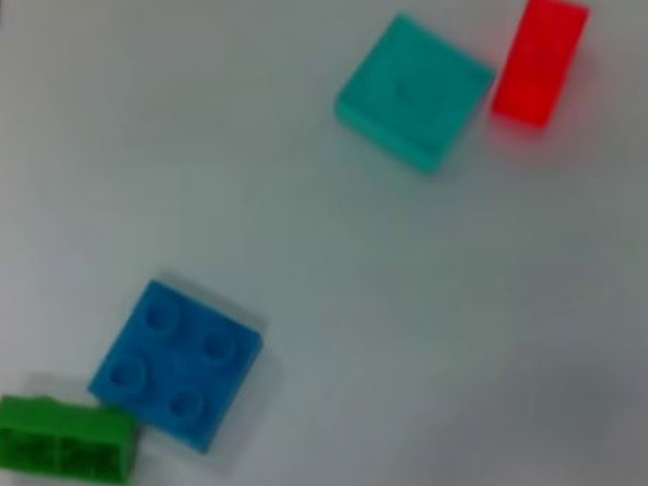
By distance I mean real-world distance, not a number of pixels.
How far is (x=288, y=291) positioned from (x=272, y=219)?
2.0 centimetres

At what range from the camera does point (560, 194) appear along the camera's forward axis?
0.233 meters

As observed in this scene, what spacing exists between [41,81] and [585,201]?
0.487ft

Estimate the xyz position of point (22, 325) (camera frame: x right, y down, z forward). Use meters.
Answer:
(-0.074, 0.020, 0.221)

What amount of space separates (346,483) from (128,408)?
0.175 ft

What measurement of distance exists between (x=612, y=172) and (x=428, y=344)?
68 mm

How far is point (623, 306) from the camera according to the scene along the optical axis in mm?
224

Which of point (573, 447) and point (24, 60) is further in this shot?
point (24, 60)

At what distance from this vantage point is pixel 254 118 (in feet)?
0.786

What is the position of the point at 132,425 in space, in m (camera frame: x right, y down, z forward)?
(-0.044, 0.042, 0.206)

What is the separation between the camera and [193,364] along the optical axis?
0.683ft

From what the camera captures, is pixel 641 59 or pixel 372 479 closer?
pixel 372 479

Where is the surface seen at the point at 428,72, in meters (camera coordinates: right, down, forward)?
(0.027, -0.044, 0.231)

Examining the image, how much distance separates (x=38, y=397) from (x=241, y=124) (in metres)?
0.087

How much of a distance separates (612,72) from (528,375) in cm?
8.8

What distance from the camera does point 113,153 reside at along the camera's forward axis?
236 millimetres

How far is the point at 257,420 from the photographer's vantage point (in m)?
0.214

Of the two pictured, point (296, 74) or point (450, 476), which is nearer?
point (450, 476)

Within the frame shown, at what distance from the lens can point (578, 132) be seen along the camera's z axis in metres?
0.239

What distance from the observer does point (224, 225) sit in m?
0.230

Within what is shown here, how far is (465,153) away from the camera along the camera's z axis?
237 millimetres
